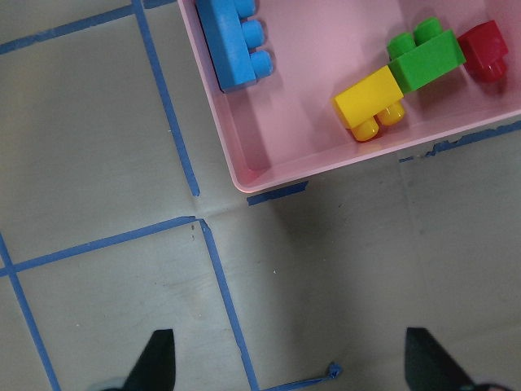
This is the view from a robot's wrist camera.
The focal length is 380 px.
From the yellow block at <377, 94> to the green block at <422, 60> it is 0.056 meters.
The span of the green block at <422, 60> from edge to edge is 0.071 meters.
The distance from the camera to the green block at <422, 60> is 0.389 meters.
